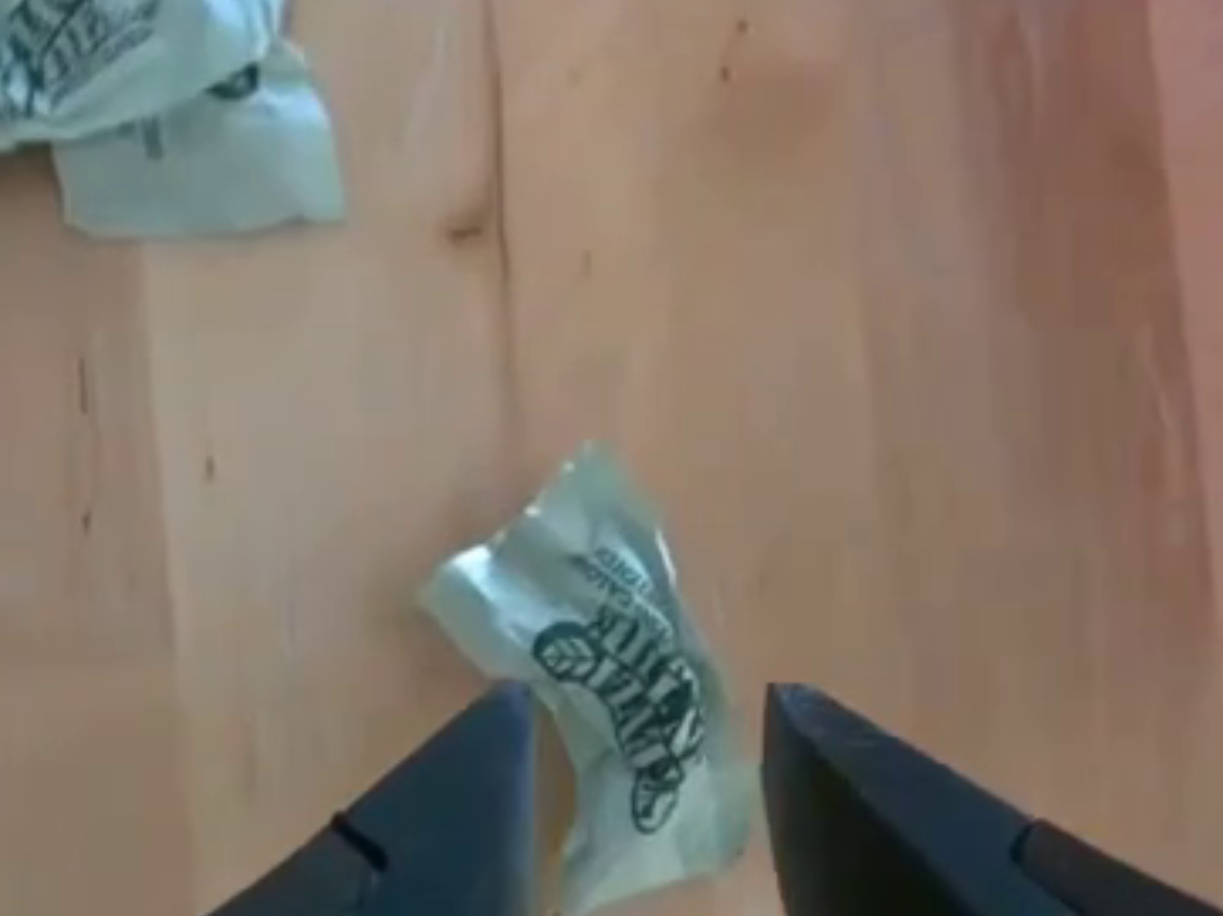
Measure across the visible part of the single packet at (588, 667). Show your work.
Physical size ≈ 4.8 cm
Edges: (519, 515), (684, 878)
Size in pixels = √((684 - 519)² + (878 - 515)²) = 399 px
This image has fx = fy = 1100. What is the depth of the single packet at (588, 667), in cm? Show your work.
Depth = focal length × physical size / size in pixels = 1100 × 4.8 / 399 = 13.2 cm
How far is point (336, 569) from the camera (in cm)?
13.3
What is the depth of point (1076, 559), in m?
0.140
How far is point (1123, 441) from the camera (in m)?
0.140
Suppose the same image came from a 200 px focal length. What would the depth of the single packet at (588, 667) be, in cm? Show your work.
Depth = focal length × physical size / size in pixels = 200 × 4.8 / 399 = 2.4 cm
